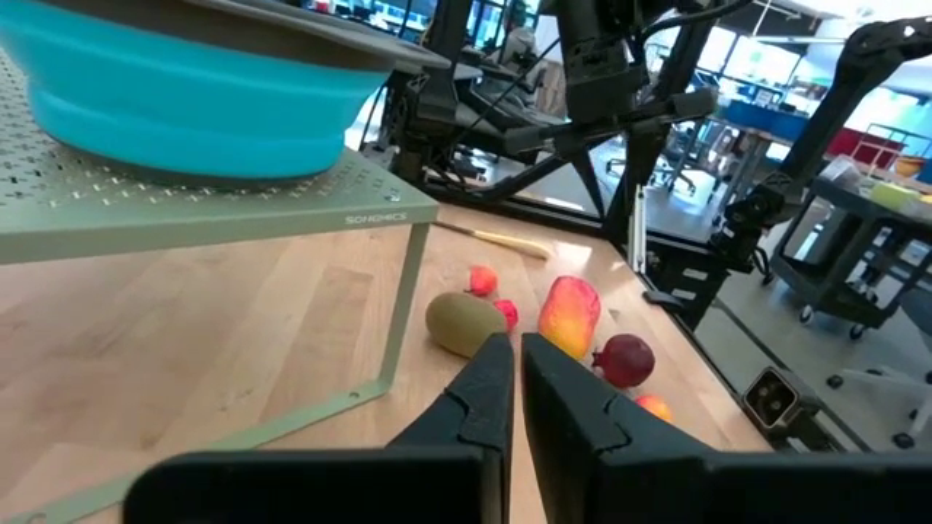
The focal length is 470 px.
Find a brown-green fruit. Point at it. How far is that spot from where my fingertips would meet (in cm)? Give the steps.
Where the fingertips would meet: at (513, 349), depth ≈ 11.0 cm
Brown-green fruit: at (463, 319), depth ≈ 40.0 cm
Forward = object depth - fingertip depth = 40.0 - 11.0 = 29.0 cm
Right of the fingertips ≈ -1.5 cm
Down from the fingertips ≈ 2.5 cm
Straight-line distance = √(forward² + right² + down²) = √(29.0² + (-1.5)² + 2.5²) = 29.1 cm
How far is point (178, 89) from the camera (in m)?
0.18
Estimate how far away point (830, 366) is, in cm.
278.0
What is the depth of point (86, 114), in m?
0.18
